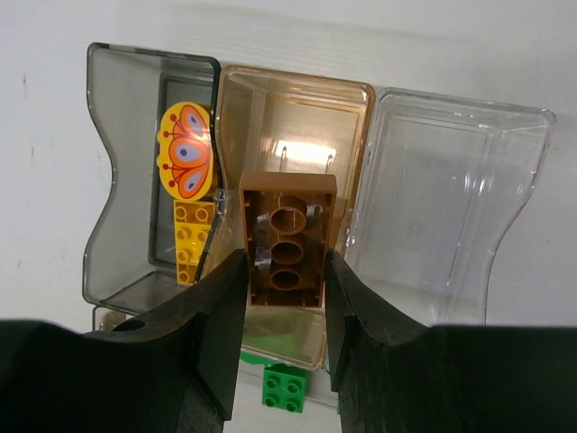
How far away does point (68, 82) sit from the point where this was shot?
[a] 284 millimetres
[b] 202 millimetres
[a] 284 millimetres
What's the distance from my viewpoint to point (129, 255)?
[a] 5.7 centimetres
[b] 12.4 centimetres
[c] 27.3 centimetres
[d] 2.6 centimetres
[c] 27.3 centimetres
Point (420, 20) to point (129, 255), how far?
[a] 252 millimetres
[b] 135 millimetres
[a] 252 millimetres
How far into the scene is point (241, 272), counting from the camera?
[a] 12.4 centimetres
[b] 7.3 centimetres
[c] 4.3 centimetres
[a] 12.4 centimetres
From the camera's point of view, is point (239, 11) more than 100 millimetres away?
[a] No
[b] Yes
[b] Yes
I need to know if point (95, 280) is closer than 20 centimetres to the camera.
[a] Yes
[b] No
[b] No
